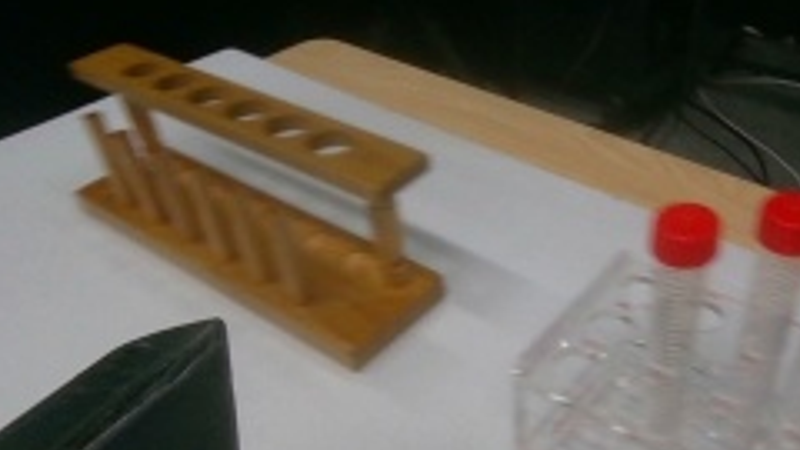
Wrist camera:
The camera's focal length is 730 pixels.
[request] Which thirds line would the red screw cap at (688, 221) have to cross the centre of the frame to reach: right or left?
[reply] Left.
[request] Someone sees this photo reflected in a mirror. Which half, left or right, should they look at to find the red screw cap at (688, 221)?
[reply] Left.
